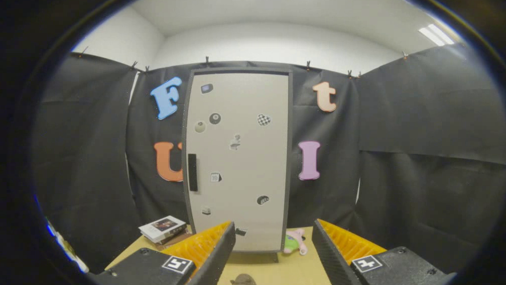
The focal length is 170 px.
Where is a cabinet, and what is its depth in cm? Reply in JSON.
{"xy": [239, 163], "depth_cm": 55.1}
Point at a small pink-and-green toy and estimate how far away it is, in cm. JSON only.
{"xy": [294, 242], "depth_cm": 76.5}
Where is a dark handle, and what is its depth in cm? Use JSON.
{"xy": [191, 172], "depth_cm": 52.9}
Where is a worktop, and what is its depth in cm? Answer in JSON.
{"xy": [290, 284], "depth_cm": 48.6}
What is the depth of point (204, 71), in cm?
49.1
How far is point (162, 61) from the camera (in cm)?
93.6
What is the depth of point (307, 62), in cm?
109.1
